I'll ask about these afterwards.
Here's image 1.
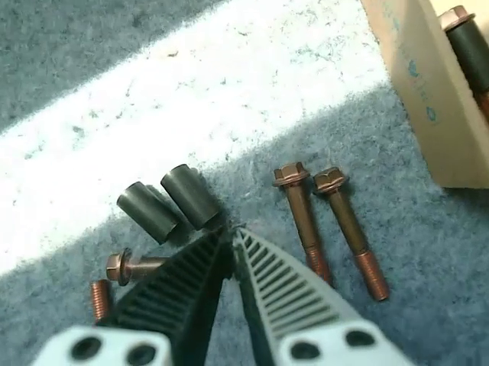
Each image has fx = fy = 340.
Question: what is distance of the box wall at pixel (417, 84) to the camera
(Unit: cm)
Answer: 16.3

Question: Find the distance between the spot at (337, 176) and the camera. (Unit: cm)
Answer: 17.8

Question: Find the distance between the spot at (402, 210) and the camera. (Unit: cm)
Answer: 18.7

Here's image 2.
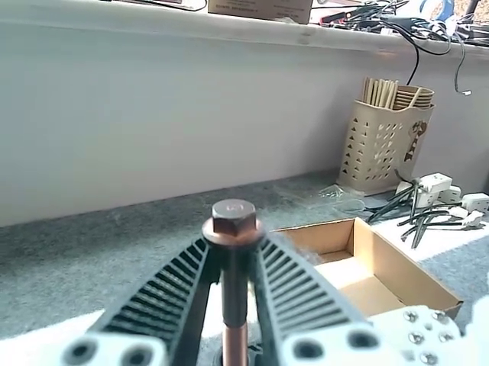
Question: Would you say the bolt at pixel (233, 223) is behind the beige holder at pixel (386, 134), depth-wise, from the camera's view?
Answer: no

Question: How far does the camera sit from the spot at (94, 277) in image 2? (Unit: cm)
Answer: 37.0

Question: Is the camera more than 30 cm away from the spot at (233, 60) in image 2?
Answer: yes

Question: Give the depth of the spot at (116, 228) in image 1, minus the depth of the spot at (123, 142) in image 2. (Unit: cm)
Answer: -27.7

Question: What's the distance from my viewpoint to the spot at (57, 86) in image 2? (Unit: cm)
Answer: 40.8

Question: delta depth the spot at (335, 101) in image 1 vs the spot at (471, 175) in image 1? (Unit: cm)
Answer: 4.5

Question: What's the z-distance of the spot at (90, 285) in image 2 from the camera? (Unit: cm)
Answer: 35.9

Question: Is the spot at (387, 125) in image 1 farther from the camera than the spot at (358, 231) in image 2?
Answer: no

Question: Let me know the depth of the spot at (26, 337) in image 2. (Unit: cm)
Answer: 29.5

